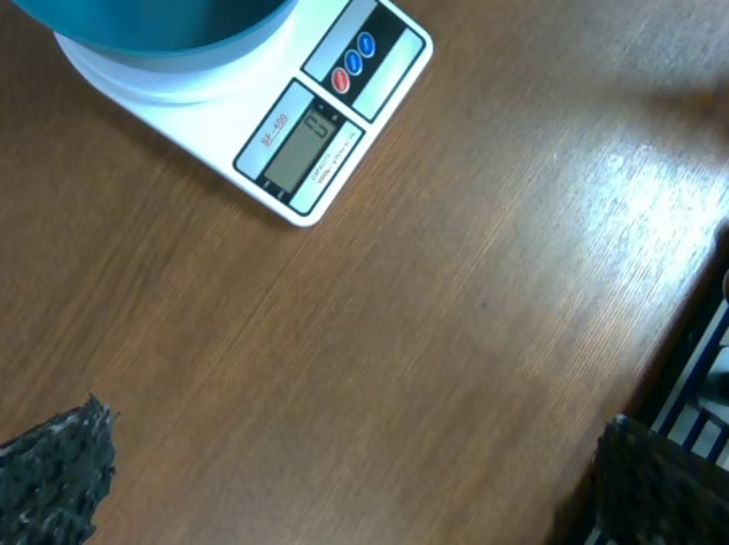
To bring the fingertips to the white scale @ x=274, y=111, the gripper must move five centimetres to the left, one centimetre up and twenty-five centimetres forward.
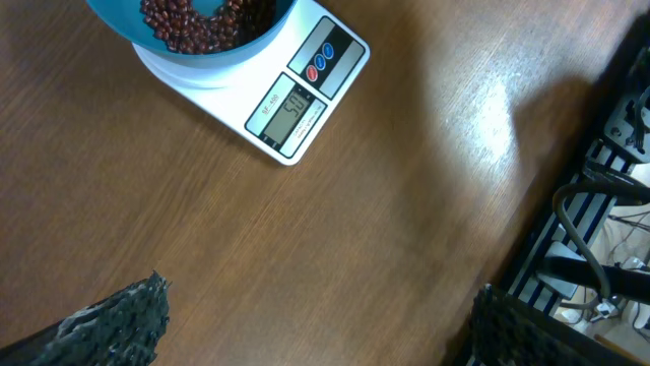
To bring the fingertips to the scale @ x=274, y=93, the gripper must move five centimetres to the left, one centimetre up and twenty-six centimetres forward.
